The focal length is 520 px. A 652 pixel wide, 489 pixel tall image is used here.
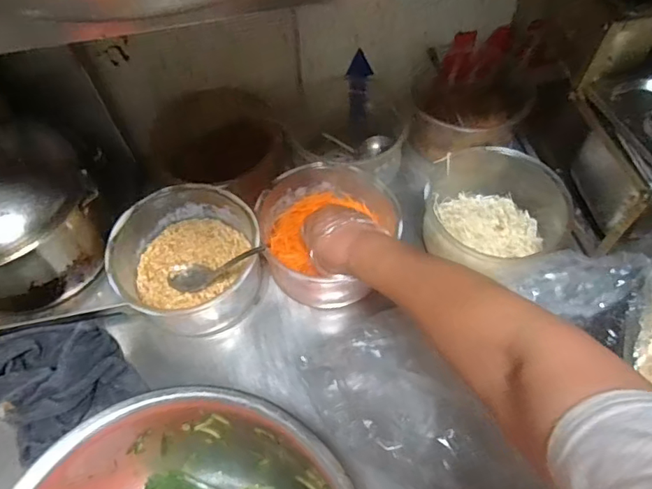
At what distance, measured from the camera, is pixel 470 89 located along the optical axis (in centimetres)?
80.1

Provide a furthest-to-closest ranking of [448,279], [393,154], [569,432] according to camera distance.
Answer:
[393,154], [448,279], [569,432]

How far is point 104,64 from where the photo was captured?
0.691 metres

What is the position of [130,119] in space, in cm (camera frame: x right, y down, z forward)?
(-28.0, -17.9, 74.6)

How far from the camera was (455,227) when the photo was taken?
2.256ft

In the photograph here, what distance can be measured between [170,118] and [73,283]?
0.273 meters

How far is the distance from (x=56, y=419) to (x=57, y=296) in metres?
0.148

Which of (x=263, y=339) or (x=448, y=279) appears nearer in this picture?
(x=448, y=279)

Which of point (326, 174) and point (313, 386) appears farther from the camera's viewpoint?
point (326, 174)

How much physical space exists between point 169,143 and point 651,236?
71.5cm

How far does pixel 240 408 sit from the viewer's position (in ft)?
1.641

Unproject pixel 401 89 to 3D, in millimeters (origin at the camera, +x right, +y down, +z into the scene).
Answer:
(114, -234, 785)

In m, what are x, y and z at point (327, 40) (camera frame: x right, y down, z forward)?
(0.002, -0.292, 0.747)

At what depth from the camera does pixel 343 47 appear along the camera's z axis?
76.6 cm

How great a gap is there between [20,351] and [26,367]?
24mm

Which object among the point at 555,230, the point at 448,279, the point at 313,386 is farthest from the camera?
the point at 555,230

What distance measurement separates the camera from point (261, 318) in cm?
67.6

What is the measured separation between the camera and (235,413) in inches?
19.91

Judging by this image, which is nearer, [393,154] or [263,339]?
[263,339]

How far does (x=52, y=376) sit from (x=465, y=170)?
613 millimetres

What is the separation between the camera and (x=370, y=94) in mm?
810

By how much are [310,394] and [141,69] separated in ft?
1.595

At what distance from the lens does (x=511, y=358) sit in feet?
1.206
